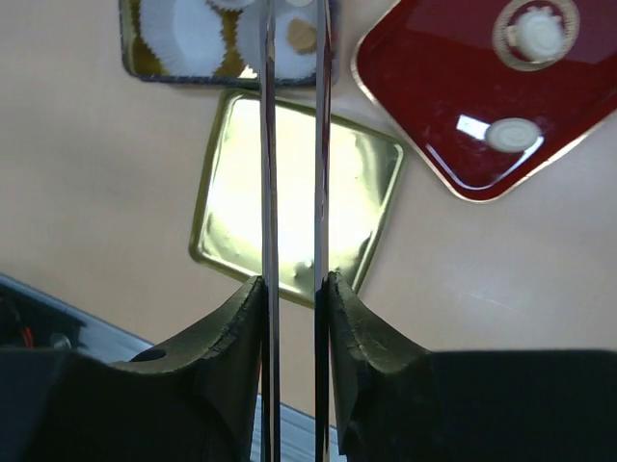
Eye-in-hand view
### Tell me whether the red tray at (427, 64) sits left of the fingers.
No.

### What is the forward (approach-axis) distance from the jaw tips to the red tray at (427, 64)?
21.4 cm.

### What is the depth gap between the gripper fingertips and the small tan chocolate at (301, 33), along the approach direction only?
23.6 cm.

